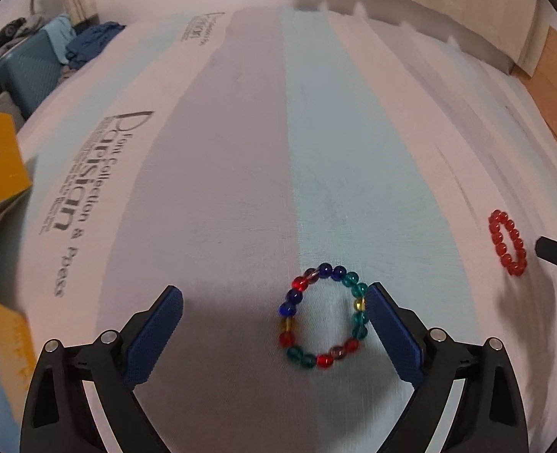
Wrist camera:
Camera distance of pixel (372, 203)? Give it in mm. 188
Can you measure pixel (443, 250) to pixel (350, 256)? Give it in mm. 90
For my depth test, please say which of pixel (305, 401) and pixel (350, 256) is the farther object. pixel (350, 256)
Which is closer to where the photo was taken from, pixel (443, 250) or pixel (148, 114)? pixel (443, 250)
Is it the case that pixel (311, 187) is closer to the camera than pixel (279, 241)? no
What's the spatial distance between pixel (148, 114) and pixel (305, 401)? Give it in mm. 347
